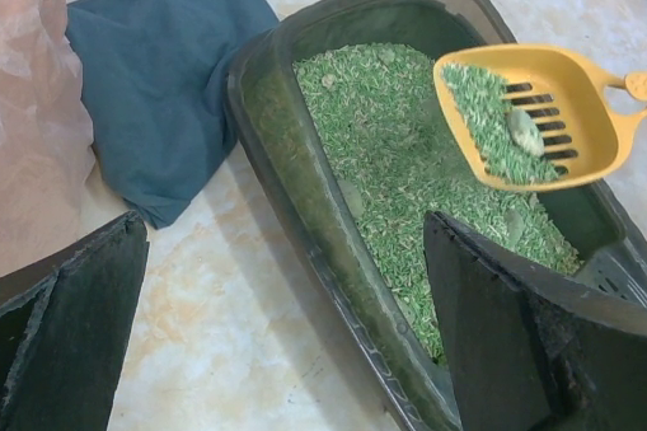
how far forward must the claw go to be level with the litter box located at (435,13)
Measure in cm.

Approximately 31.0 cm.

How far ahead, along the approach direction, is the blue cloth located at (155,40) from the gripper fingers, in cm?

About 25.0 cm along the axis.

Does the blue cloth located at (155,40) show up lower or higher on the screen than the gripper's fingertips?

The blue cloth located at (155,40) is higher in the image.

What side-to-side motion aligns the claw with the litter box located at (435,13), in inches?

Just about 5.3 in to the right.

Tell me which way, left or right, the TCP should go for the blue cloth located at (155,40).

It's left for the blue cloth located at (155,40).

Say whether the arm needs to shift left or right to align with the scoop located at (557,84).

I'm going with right.

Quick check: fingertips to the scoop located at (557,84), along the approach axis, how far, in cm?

Around 17.6 cm to go.

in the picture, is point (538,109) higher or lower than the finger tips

In the picture, point (538,109) appears higher than the finger tips.

